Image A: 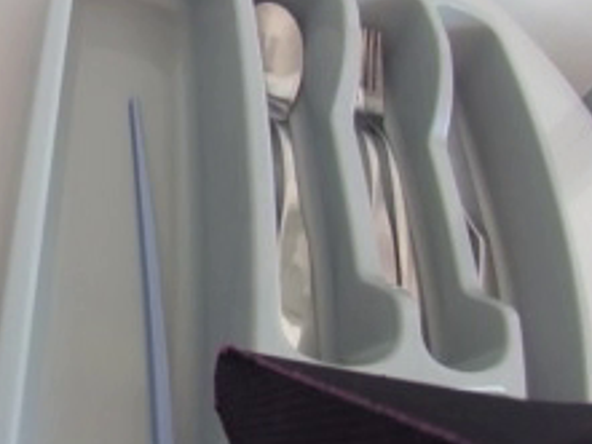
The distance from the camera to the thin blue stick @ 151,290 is 238 mm.
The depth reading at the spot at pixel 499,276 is 343 mm.
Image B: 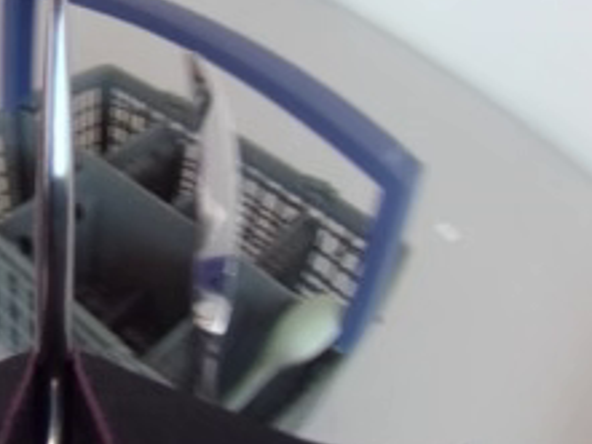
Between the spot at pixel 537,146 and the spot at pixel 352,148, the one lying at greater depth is the spot at pixel 537,146.
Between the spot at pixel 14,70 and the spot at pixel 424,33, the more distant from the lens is the spot at pixel 424,33.
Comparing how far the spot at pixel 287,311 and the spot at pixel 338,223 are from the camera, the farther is the spot at pixel 338,223.
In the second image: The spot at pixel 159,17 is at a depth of 222 mm.
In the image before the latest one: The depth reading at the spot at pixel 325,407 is 84 mm.
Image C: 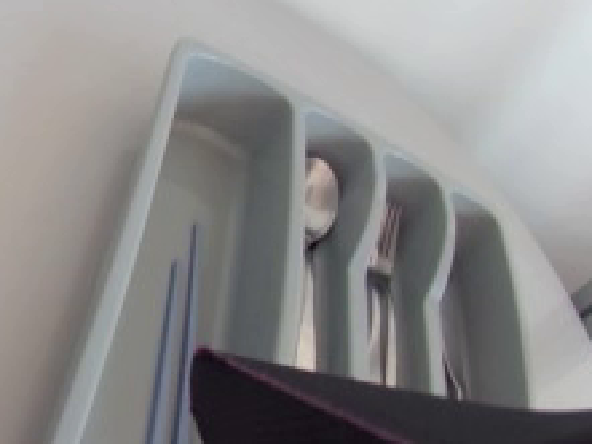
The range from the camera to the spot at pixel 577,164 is 774 mm.
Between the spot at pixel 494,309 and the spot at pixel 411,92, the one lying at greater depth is the spot at pixel 411,92.
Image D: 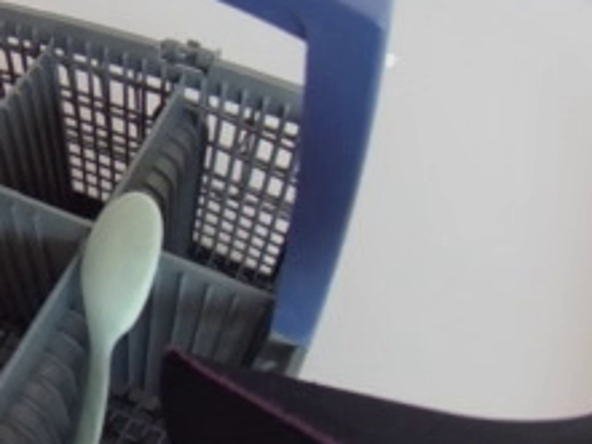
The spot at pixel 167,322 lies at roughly 185 mm from the camera.
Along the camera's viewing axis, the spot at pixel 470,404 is 275 mm out.
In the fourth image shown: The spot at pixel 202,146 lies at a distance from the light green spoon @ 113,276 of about 81 mm.
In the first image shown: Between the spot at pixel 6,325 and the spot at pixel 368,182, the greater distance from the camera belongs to the spot at pixel 368,182.
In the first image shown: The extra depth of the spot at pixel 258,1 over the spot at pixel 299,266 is 52 mm.
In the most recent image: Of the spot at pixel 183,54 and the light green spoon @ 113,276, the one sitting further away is the spot at pixel 183,54.
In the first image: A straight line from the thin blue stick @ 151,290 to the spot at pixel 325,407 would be 167 mm long.
